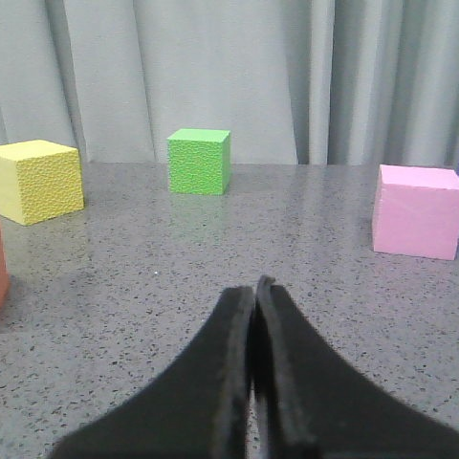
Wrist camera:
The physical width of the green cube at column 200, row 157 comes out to 7 centimeters.
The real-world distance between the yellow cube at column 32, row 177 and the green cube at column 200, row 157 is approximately 16 centimeters.
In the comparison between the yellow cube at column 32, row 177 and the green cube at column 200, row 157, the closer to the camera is the yellow cube.
